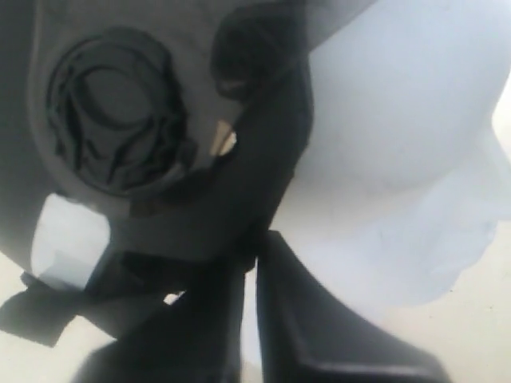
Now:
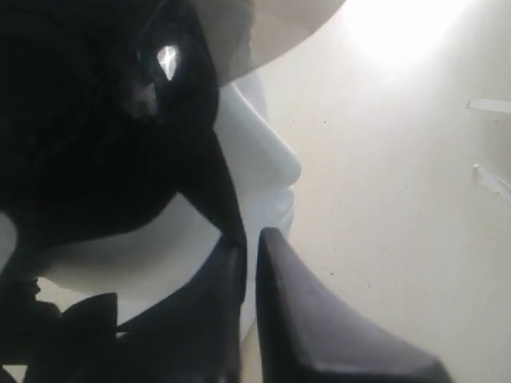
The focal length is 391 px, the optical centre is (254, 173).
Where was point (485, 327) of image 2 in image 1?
out of view
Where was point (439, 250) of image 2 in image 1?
out of view
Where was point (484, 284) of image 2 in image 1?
out of view
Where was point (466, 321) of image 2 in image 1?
out of view
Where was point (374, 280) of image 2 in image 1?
out of view
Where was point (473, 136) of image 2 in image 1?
out of view
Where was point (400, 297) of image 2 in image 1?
out of view
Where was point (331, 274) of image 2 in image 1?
[467, 311]
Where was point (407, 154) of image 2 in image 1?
out of view
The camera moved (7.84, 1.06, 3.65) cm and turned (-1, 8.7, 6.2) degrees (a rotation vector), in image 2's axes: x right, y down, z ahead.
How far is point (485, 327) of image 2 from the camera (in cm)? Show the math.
Same point in image 1: out of view, so can't triangulate
Estimated depth ≈ 30.8 cm
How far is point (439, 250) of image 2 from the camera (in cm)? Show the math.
Same point in image 1: out of view, so can't triangulate
Estimated depth ≈ 34.6 cm
